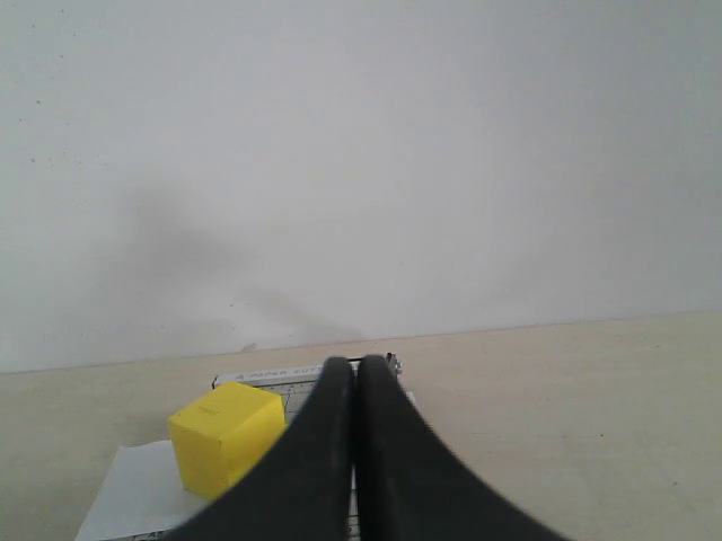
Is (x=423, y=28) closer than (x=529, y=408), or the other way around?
(x=529, y=408)

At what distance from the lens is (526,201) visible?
0.647m

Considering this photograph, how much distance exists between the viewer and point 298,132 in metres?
0.645

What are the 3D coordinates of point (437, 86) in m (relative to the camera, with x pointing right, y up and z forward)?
(0.090, 0.169, 0.615)

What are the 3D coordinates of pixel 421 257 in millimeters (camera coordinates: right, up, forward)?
(81, -22, 679)

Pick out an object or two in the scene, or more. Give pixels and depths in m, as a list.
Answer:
- cube (227, 437): 0.389 m

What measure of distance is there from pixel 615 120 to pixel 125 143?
0.560 meters

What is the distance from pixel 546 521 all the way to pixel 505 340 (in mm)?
279

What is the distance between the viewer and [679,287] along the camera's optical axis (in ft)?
2.177

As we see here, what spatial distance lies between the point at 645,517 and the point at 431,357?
28.8 cm

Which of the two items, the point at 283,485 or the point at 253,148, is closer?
the point at 283,485

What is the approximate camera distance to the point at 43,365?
0.771m

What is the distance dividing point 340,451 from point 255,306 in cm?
65.2

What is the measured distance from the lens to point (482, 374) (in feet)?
1.979

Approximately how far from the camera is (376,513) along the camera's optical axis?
7.3 centimetres

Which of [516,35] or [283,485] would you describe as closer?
[283,485]

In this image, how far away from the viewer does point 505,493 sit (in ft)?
1.429

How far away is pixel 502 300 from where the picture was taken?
68.7 centimetres
